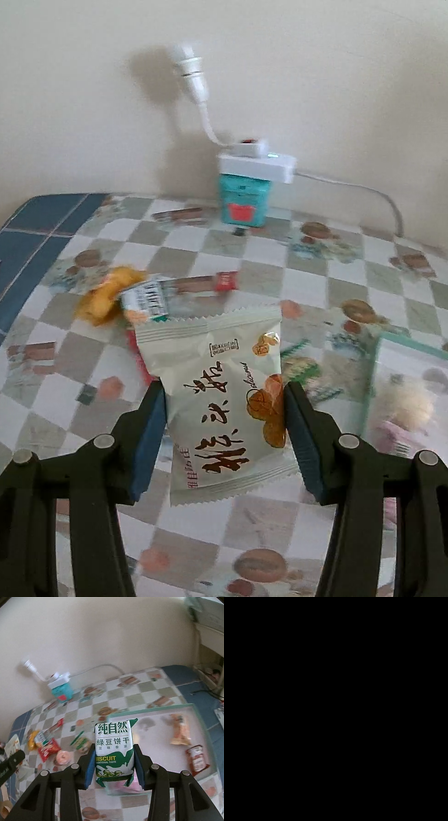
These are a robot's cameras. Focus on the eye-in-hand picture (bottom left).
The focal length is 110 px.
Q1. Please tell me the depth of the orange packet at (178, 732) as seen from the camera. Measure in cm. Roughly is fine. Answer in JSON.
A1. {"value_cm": 23}

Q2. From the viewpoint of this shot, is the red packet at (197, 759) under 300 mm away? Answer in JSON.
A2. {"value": true}

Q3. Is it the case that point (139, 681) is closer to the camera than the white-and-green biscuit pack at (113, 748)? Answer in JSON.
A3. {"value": false}

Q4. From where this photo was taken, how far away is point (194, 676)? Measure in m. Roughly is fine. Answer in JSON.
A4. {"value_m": 0.40}

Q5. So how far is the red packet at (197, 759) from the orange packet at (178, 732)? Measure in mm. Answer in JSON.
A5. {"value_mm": 91}

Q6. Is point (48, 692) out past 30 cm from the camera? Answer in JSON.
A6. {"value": true}

